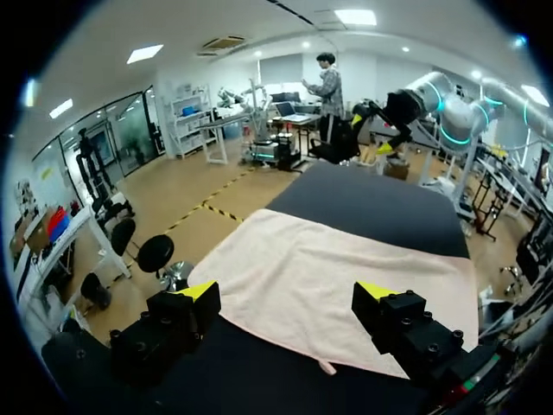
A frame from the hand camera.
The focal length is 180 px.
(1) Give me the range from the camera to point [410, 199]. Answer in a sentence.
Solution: From the lens, point [410, 199] is about 57 cm away.
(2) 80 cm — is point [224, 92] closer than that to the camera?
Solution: No.
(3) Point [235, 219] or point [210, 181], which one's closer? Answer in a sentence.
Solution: The nearer to the camera, of point [210, 181] and point [235, 219], is point [235, 219].
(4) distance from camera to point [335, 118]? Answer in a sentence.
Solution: From where the picture was taken, point [335, 118] is about 209 cm away.
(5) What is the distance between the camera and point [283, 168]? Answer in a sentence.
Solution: The z-distance from the camera to point [283, 168] is 249 cm.
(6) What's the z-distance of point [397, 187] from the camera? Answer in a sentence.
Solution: From where the picture was taken, point [397, 187] is about 64 cm away.
